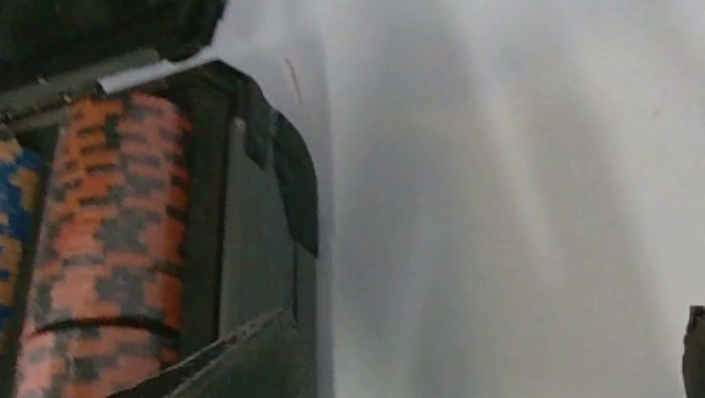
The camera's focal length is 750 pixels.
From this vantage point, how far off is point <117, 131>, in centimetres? about 21.5 centimetres
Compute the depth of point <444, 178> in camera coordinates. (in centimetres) about 24.4 centimetres
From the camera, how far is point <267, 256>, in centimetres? about 20.9 centimetres
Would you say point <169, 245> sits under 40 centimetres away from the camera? yes
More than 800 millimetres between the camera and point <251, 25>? no
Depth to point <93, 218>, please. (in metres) about 0.200 metres
